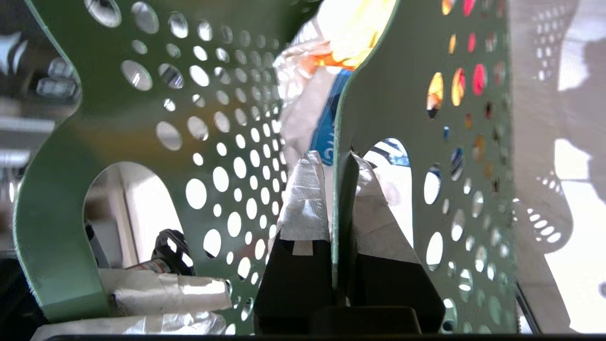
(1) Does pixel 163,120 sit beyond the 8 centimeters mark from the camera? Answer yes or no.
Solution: yes
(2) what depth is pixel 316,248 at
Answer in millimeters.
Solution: About 83 millimeters.
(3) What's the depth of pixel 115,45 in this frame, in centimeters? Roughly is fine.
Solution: 16 centimeters.
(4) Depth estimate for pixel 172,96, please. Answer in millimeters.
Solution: I'd estimate 204 millimeters.
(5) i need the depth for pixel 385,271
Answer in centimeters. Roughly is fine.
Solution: It's about 8 centimeters away.
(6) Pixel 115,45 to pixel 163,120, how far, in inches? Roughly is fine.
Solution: Just about 2 inches.
